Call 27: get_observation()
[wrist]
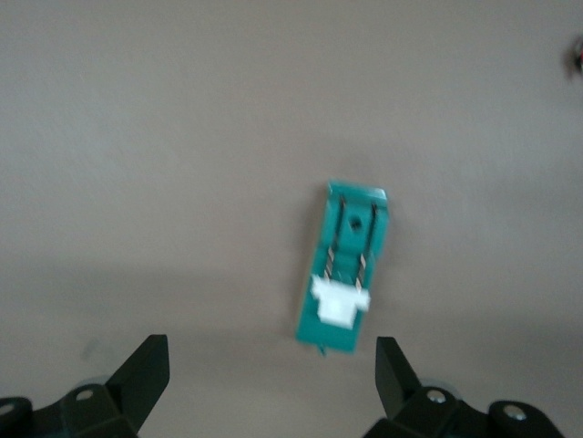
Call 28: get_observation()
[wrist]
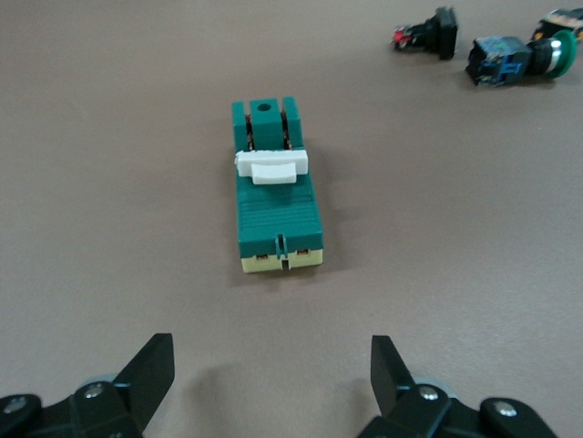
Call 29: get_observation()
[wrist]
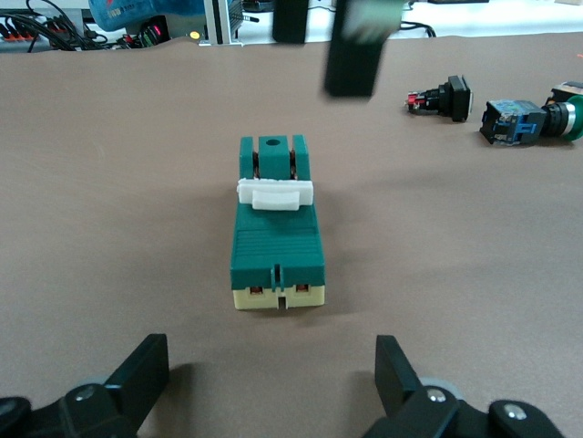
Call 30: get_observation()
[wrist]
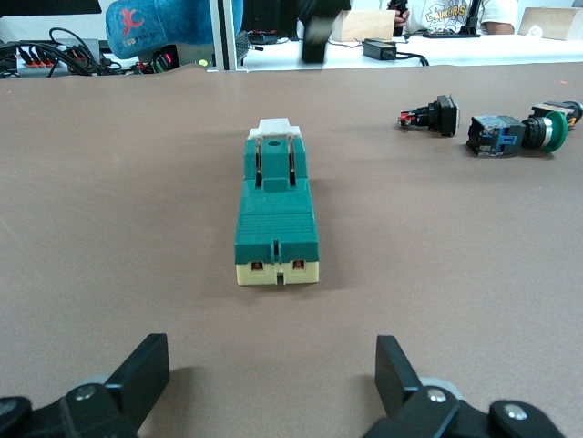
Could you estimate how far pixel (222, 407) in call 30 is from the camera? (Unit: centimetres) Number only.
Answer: 13.5
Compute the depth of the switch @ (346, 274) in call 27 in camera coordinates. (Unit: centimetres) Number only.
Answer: 24.2
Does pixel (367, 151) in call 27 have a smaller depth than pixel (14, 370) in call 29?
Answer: No.
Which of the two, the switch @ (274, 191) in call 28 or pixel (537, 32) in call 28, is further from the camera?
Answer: pixel (537, 32) in call 28
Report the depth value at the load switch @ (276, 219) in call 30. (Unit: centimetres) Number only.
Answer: 19.3
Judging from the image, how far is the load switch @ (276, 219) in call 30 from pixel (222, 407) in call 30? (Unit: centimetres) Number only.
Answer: 9.5
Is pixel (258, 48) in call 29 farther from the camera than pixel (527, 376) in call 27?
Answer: Yes.
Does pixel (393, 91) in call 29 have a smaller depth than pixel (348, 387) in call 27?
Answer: No.
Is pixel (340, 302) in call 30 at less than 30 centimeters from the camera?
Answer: Yes.
